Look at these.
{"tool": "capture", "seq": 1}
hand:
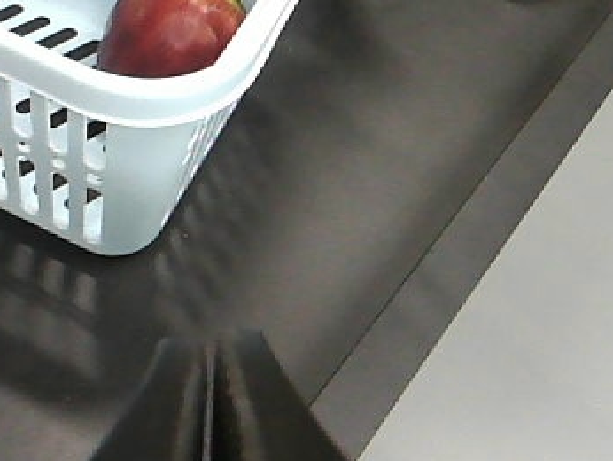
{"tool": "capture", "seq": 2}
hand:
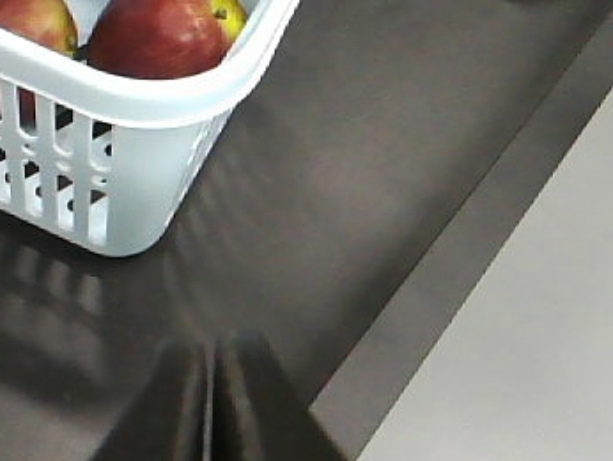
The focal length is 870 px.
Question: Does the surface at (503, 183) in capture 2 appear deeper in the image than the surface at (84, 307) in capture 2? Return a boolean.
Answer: true

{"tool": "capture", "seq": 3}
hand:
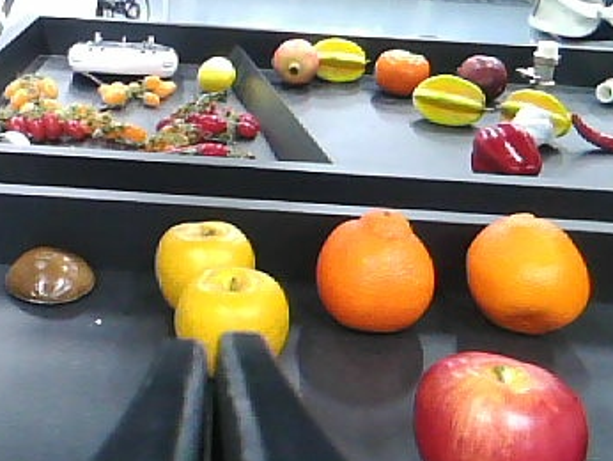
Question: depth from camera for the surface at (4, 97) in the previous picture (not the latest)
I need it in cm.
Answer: ~31.8 cm

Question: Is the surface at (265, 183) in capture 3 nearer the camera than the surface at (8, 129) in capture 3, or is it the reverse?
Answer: the surface at (265, 183) in capture 3

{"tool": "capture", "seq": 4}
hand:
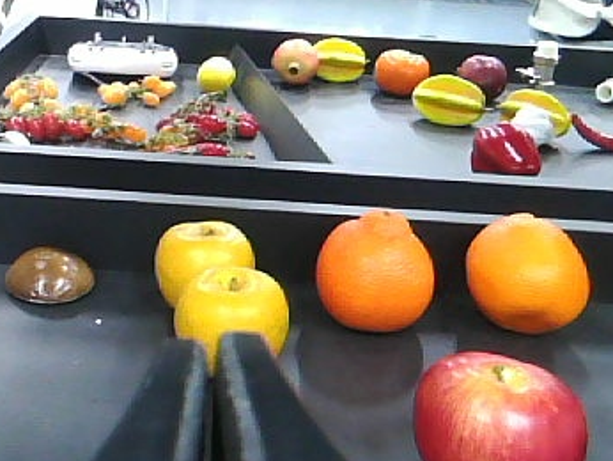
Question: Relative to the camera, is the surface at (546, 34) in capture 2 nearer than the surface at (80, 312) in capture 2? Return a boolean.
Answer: false

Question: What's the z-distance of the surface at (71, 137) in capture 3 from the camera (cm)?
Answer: ~112.5 cm

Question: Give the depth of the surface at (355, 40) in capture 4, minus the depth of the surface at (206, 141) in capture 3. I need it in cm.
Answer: 44.5 cm

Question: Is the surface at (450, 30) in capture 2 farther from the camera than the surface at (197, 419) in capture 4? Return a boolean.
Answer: true

